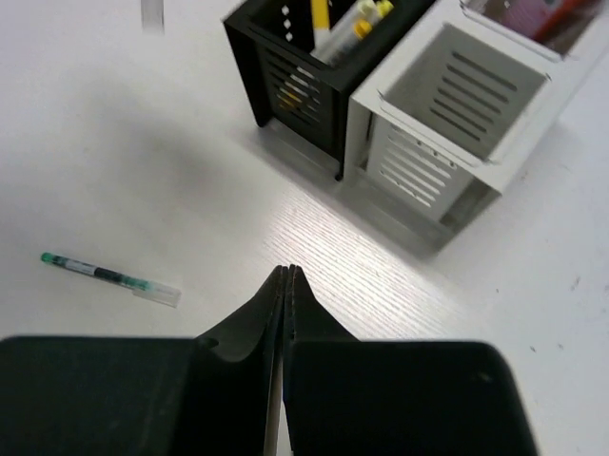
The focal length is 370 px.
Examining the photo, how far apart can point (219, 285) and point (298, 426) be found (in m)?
0.31

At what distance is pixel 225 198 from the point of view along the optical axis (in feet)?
1.18

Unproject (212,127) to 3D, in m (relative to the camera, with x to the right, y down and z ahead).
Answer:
(-0.096, -0.110, 0.387)

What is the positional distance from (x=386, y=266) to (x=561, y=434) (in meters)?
0.18

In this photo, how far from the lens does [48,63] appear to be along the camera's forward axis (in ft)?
1.42

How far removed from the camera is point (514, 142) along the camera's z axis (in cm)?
21.6

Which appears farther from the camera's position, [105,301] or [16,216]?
[16,216]

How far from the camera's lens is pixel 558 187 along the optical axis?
340 mm

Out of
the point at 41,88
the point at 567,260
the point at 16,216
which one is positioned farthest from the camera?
the point at 41,88

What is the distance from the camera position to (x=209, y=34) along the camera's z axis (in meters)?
0.43

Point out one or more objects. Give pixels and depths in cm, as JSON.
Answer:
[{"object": "black organiser", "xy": [287, 86], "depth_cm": 29.8}]

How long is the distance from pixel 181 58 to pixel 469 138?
0.32 m

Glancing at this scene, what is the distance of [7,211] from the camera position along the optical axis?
37.4 centimetres

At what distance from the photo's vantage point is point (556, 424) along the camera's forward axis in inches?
11.03

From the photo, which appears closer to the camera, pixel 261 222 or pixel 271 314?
pixel 271 314

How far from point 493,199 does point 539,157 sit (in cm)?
18.0

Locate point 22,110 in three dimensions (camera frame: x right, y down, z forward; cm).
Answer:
(-31.7, -13.8, 41.4)

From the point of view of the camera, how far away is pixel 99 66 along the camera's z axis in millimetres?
426
